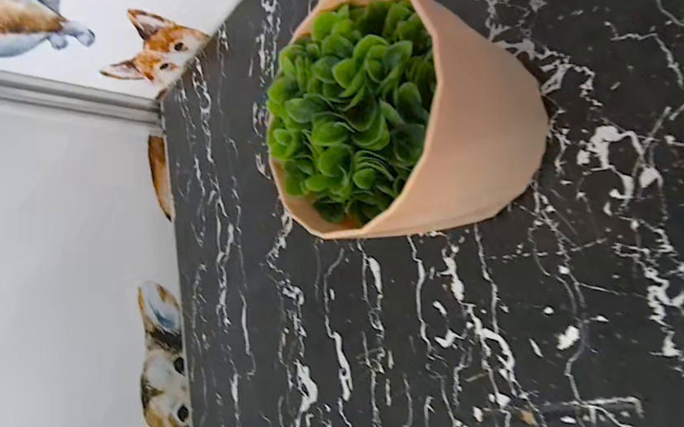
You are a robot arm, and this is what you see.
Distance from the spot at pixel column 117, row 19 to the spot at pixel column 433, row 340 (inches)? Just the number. 20.1
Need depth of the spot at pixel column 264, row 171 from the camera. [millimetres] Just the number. 579
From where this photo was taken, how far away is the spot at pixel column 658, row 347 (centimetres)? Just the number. 31.7
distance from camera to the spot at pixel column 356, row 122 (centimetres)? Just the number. 31.6
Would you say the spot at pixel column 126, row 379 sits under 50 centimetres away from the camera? No
